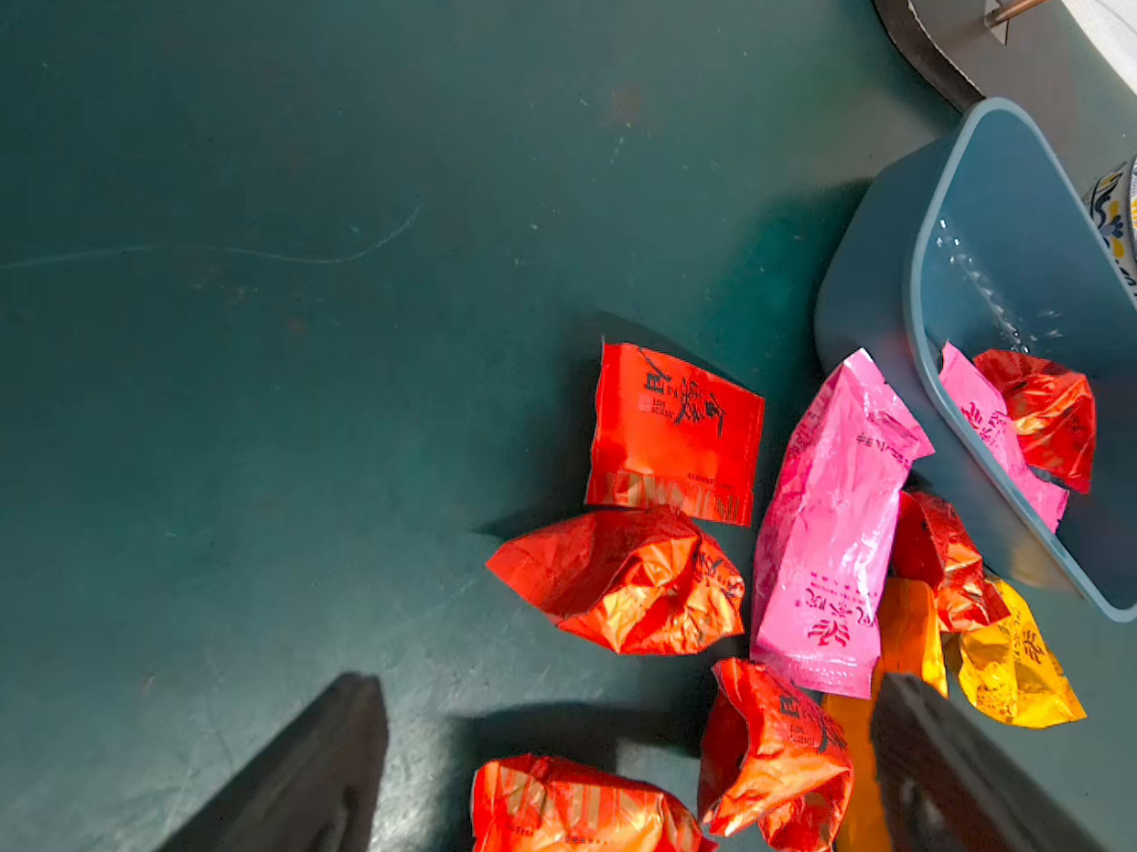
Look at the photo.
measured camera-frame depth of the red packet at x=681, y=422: 233 millimetres.
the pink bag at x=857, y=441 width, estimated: 47 millimetres.
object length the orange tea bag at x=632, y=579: 76 millimetres.
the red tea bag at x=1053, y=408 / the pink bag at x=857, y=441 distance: 165 millimetres.
